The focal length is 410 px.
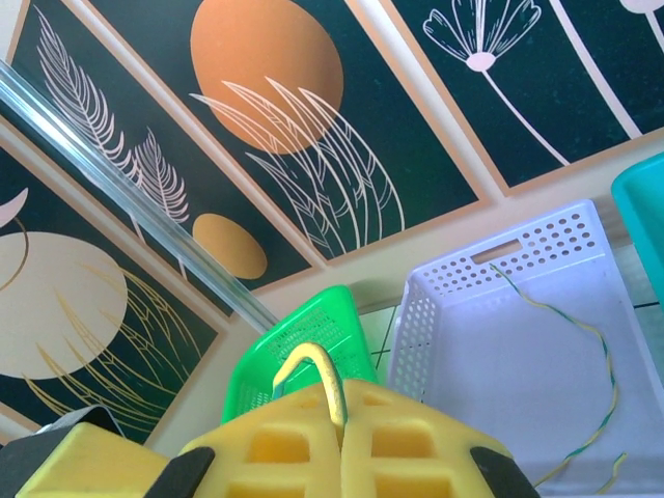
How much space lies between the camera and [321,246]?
75.2 cm

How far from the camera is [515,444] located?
407 mm

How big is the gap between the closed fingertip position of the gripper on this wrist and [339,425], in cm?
2.3

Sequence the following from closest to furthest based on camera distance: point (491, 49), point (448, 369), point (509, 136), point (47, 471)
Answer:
point (47, 471)
point (491, 49)
point (509, 136)
point (448, 369)

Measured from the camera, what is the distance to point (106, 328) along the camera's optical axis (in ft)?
2.44

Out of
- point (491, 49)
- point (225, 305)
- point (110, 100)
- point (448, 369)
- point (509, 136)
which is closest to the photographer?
point (491, 49)

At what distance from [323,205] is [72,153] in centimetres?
49.5

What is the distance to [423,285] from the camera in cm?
61.2

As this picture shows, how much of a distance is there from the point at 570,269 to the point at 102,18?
733 mm

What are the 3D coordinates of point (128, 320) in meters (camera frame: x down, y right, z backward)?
(0.127, -0.386, -0.773)

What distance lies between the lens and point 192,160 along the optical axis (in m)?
0.72

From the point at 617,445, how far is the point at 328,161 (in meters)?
0.48

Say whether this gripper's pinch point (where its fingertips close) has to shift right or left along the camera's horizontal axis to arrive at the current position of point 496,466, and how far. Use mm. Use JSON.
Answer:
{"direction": "right", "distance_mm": 22}

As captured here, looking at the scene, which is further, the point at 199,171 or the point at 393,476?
the point at 199,171

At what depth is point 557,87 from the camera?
44.4cm

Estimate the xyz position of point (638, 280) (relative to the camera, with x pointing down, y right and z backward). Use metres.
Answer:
(0.030, 0.340, -0.449)

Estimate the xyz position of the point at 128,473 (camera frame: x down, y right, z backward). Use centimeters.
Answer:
(6.4, -5.9, -11.8)

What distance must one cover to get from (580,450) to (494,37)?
16.39 inches

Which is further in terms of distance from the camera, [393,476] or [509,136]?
[509,136]

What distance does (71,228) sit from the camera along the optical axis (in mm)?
748

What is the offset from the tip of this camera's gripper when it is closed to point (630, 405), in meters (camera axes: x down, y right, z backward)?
(0.102, 0.266, -0.272)

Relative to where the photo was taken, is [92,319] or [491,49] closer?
[491,49]

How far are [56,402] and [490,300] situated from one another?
27.47 inches

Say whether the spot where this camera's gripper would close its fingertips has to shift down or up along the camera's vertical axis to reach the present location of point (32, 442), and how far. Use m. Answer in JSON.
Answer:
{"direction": "down", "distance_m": 0.027}

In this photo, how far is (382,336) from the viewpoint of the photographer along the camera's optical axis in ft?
2.25

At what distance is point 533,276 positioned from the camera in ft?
1.80
